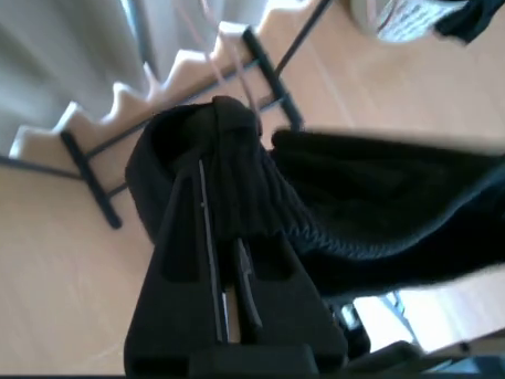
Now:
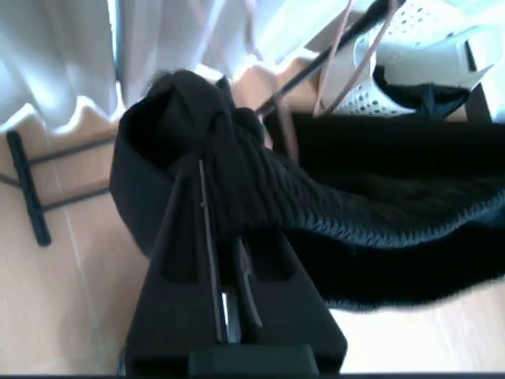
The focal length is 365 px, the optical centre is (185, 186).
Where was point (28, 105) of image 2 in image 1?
[72, 103]
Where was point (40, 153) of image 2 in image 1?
[93, 144]
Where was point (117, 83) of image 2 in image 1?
[145, 63]
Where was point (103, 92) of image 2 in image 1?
[134, 74]
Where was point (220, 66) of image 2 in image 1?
[242, 20]
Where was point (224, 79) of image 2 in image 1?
[250, 28]
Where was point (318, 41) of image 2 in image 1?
out of view
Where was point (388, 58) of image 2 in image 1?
out of view
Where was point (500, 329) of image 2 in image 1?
out of view
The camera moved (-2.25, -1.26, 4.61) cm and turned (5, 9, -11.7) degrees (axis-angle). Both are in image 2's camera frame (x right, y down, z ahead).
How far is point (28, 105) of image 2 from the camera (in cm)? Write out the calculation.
In image 1: (72, 103)
Lens distortion: small
Without the rotation = (72, 103) rotated by (-5, -9, 11.7) degrees = (26, 104)
Parallax in x = 26 - 28 = -2 px, too small to triangulate
Depth: about 118.1 cm
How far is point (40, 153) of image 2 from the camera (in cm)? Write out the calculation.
In image 1: (93, 144)
Lens distortion: small
Without the rotation = (93, 144) rotated by (-5, -9, 11.7) degrees = (38, 150)
Parallax in y = 150 - 153 = -3 px, too small to triangulate
Depth: about 122.8 cm
